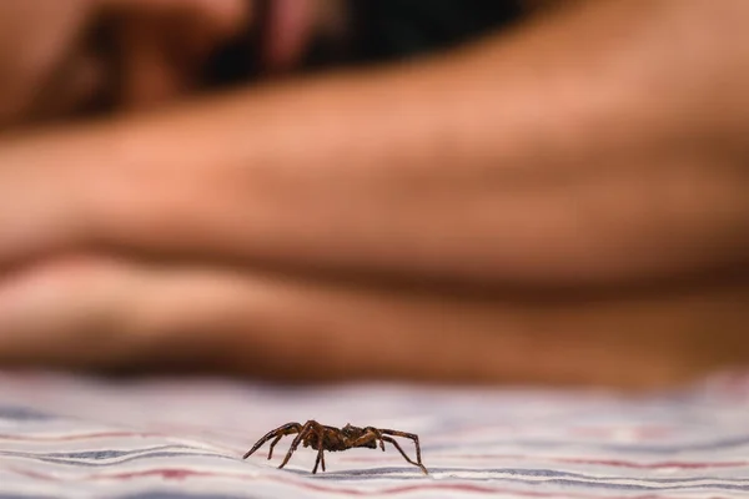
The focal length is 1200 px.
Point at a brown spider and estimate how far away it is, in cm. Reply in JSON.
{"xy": [335, 440], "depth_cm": 25.4}
